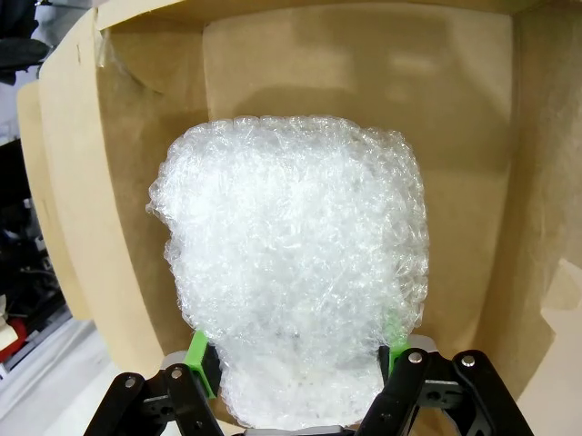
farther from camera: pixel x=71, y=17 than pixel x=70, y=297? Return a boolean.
True
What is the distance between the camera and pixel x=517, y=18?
Approximately 11.7 centimetres
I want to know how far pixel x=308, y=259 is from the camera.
Approximately 9.7 centimetres
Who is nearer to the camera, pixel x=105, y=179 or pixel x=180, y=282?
Pixel x=180, y=282
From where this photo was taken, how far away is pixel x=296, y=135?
Approximately 9.6 centimetres
